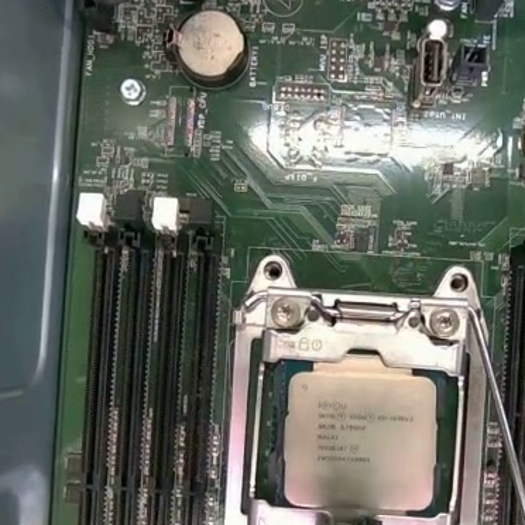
Side to side, the width of the silver-grey square cpu is about 4.4cm.
The silver-grey square cpu lies at roughly 16.2cm from the camera.
